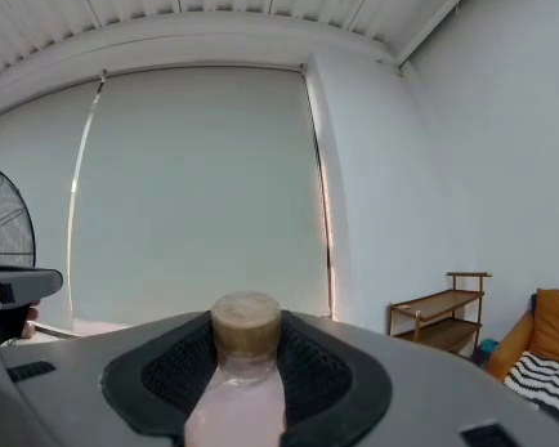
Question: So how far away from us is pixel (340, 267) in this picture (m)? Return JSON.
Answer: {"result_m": 1.21}

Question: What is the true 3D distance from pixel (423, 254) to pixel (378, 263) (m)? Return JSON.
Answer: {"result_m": 0.45}

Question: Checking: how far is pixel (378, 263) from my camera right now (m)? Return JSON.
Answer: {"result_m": 1.15}

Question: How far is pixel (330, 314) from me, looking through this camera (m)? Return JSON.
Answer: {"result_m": 1.26}

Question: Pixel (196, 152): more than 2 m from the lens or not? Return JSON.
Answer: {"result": false}

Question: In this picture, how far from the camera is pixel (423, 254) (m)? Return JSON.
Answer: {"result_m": 1.27}

